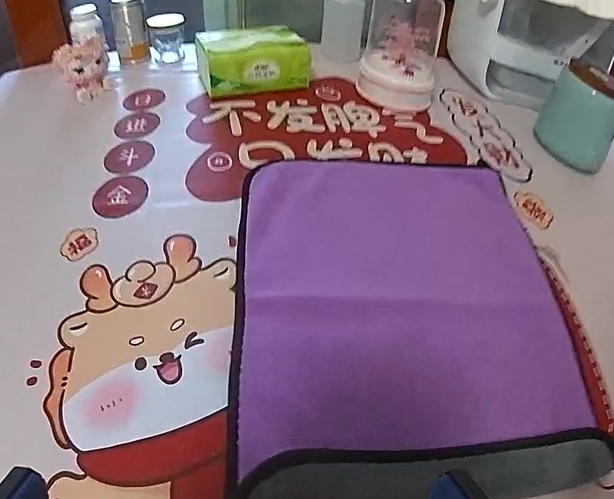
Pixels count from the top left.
i need the depth for the teal canister
Tell me briefly.
20.3 inches.
Point to the white appliance, then give the depth in inches.
(533,19), 22.7 inches
Estimate depth: the spot at (534,185). Tell me briefly.
Looks like 20.2 inches.
The spot at (75,75) — depth? Tell me briefly.
About 20.6 inches from the camera.
Give the pixel coordinates of the green tissue box.
(255,61)
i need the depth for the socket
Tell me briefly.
I can't see the socket here.
